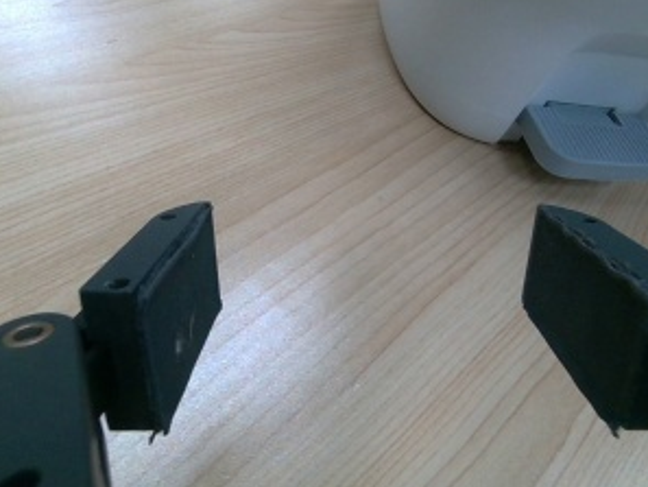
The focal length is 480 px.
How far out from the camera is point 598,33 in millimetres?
187

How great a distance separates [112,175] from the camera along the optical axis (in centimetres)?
19.2

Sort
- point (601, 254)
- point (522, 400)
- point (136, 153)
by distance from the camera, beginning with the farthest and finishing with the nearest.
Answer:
point (136, 153)
point (522, 400)
point (601, 254)

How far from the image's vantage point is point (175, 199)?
0.625 feet

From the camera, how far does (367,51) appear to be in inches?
10.65

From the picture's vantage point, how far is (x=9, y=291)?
0.523 feet

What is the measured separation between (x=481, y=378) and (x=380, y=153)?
0.112 metres

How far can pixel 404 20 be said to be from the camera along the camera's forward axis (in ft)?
0.807

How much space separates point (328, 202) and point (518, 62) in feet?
0.342

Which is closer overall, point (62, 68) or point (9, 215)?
point (9, 215)

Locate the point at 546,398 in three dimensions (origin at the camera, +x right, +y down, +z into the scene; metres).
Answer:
(0.083, 0.058, 0.173)

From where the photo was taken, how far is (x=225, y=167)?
205 mm

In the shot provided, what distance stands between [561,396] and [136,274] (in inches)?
6.42

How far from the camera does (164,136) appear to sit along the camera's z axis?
208 mm

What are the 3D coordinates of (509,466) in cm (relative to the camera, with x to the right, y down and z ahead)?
(6.3, 7.5, 15.7)

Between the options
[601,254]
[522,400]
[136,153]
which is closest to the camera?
[601,254]

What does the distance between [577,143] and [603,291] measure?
156mm

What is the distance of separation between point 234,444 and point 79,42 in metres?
0.199

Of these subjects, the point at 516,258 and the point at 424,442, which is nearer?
the point at 424,442

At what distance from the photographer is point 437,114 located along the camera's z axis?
24.3 cm

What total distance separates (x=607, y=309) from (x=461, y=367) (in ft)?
0.323

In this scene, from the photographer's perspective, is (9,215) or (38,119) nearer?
(9,215)

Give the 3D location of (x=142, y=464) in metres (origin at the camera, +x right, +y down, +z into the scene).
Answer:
(-0.053, 0.064, 0.139)
